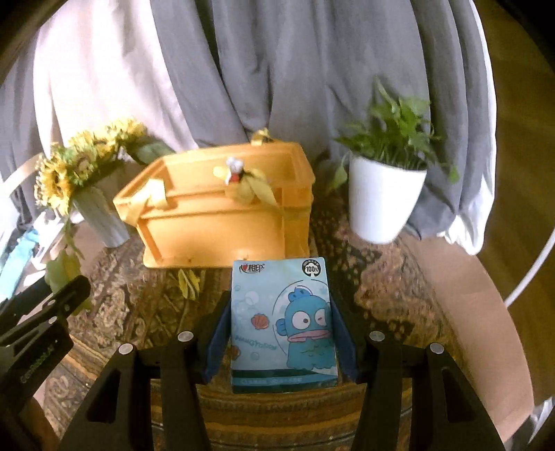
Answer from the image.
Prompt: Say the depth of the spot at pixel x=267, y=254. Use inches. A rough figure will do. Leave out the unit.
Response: 13

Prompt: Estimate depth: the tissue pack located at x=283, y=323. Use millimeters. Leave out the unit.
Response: 96

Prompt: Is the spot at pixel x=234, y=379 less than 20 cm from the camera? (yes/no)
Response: Yes

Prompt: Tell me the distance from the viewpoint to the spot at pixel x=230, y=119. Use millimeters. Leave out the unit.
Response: 381

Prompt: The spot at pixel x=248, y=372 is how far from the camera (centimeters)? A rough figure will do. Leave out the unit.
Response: 8

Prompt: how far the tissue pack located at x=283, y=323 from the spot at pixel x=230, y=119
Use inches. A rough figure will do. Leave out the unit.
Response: 16

